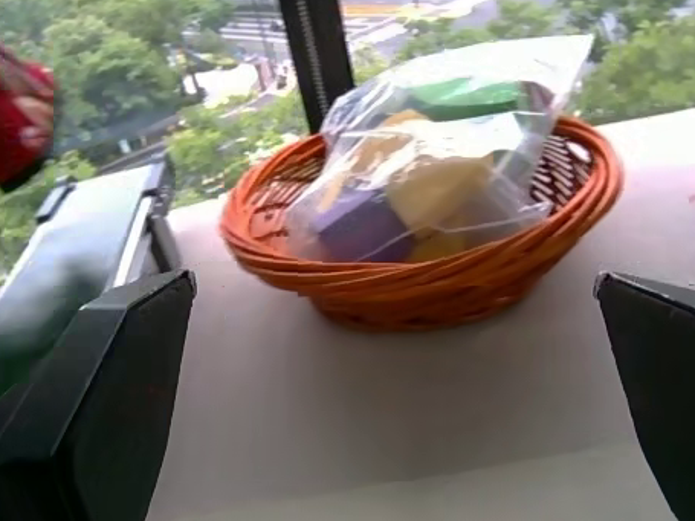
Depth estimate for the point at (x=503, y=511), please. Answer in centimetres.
About 27.2 centimetres.

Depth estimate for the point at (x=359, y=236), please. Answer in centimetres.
36.9 centimetres.

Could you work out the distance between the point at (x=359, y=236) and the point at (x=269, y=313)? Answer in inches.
They're about 4.3 inches apart.

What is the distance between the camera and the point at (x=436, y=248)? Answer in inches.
The camera is 14.0 inches from the point at (x=436, y=248).

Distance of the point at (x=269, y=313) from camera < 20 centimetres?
nope

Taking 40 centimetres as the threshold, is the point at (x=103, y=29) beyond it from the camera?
yep

